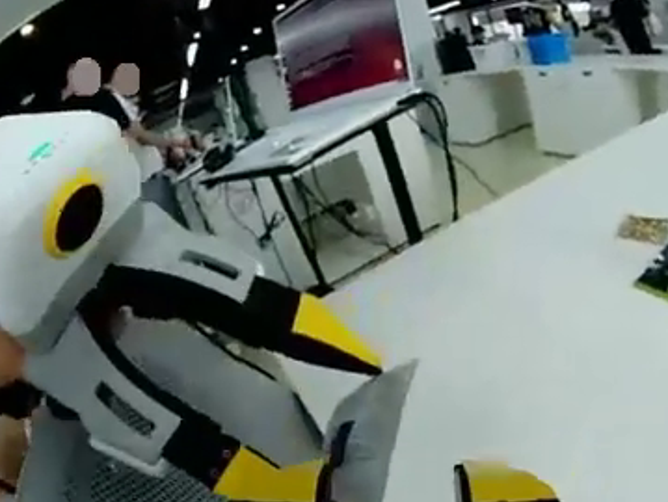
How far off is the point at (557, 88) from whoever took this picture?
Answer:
233.6 cm.
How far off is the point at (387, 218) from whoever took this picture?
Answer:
209.5 cm.
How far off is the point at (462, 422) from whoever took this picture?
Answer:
25.2 cm.
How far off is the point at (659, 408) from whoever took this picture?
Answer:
18.5 cm.
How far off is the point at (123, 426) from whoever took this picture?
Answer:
10.7 cm.
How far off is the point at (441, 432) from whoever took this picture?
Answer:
25.2 cm.
